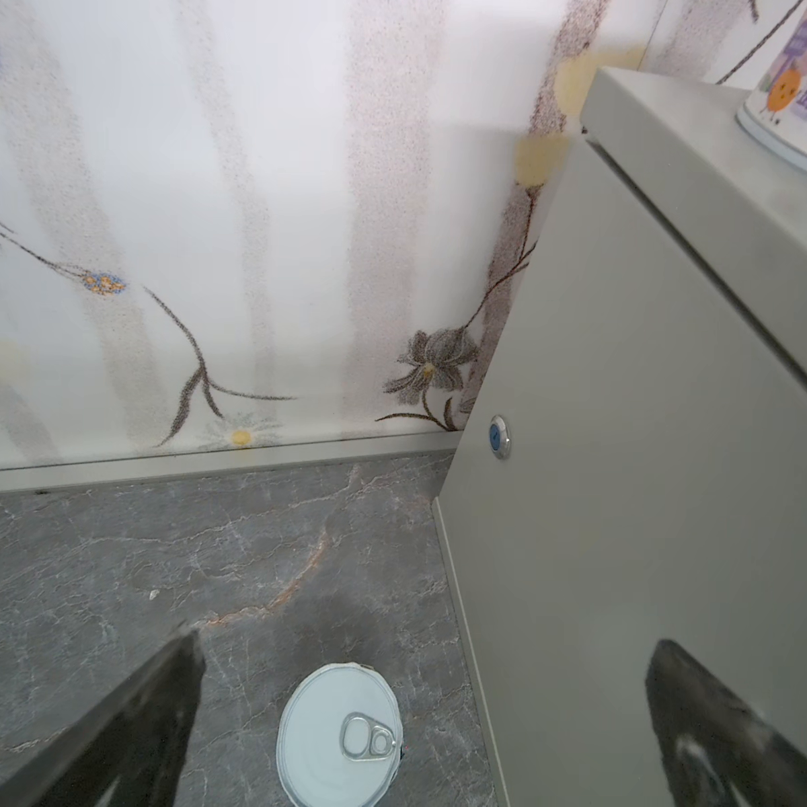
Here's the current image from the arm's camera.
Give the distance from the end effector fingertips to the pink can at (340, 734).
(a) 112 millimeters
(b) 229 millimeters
(b)

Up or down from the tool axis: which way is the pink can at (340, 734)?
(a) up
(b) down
(b)

